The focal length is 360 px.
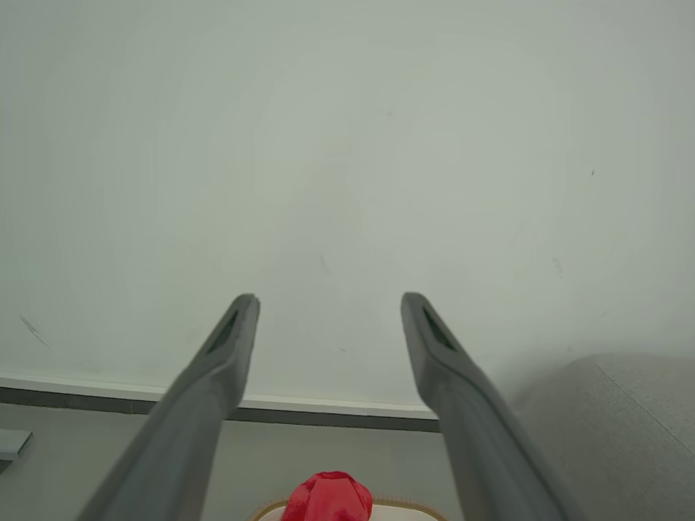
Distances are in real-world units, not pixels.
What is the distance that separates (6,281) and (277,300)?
1.433 feet

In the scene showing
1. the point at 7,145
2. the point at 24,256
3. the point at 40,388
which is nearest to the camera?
the point at 7,145

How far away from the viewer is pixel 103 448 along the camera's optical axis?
1.875 ft

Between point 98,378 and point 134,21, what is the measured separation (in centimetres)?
58.8

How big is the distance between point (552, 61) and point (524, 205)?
0.211m

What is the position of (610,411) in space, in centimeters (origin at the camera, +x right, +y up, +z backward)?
(39.0, -22.4, -53.0)

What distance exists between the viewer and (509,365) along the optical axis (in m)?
0.766

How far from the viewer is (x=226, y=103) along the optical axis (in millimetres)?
473

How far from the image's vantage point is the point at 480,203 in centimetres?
59.9

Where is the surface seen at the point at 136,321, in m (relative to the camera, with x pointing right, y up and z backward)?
(-0.366, -0.106, -0.577)

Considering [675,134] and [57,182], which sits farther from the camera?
[675,134]

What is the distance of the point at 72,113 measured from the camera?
1.449 feet

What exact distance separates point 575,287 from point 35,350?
3.308 feet

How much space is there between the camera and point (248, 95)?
1.557 ft

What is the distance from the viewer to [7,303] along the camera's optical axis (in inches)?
20.56

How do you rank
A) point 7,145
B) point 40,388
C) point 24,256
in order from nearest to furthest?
point 7,145
point 24,256
point 40,388

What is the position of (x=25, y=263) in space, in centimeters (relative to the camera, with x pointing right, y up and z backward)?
(-50.6, -0.4, -50.4)

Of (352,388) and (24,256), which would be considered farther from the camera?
(352,388)

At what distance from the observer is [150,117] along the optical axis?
46.2 cm

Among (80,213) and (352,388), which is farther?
(352,388)

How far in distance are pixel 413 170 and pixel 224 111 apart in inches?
11.31

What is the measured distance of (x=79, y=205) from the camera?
0.487m

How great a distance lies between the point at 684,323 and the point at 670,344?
0.057 meters
